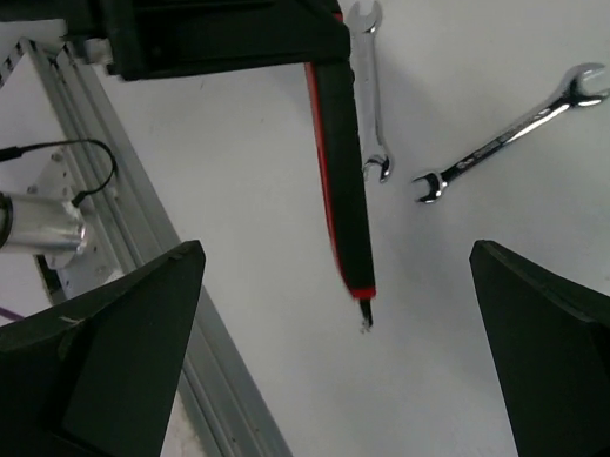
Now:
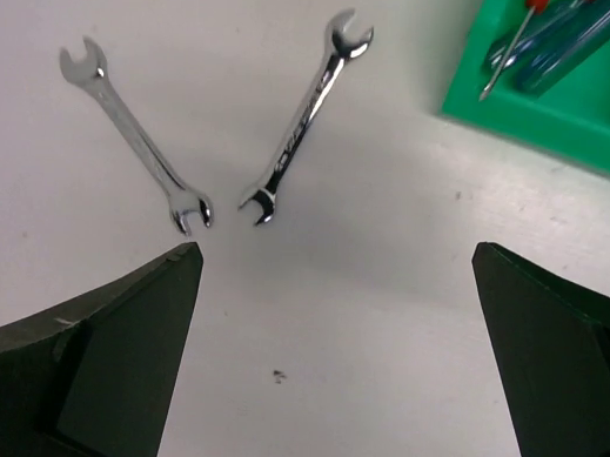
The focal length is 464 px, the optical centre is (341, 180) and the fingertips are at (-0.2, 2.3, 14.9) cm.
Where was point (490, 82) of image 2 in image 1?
out of view
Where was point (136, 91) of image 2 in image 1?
[388, 58]
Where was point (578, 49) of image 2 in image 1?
out of view
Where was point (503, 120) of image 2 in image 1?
out of view
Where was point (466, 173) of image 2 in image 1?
out of view
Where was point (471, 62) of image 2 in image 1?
out of view
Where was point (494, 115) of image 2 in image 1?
out of view
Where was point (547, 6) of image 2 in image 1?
out of view
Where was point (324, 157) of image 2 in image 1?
[503, 177]
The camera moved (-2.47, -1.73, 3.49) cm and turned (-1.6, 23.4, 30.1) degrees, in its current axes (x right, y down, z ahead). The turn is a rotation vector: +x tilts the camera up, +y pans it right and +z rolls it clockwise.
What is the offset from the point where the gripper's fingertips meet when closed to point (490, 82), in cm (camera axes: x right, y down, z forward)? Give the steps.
In image 1: out of view, so can't triangulate
Estimated depth ≈ 23.8 cm
Right of the camera = (x - centre x) · depth / focal length = (490 - 341) · 23.8 / 464 = 7.6 cm
Down from the camera = (y - centre y) · depth / focal length = (82 - 180) · 23.8 / 464 = -5.0 cm
From the fingertips = (right, down, depth) - fingertips = (7.6, -5.0, 23.8) - (-0.2, 2.3, 14.9) = (7.8, -7.3, 8.9) cm
Would closing now pinch that exact spot? no
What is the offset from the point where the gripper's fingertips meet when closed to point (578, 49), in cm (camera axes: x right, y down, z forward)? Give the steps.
In image 1: out of view, so can't triangulate
Estimated depth ≈ 25.8 cm
Right of the camera ≈ 13.3 cm
Down from the camera ≈ -7.4 cm
From the fingertips = (right, down, depth) - fingertips = (13.3, -7.4, 25.8) - (-0.2, 2.3, 14.9) = (13.5, -9.7, 10.9) cm
Would closing now pinch that exact spot? no
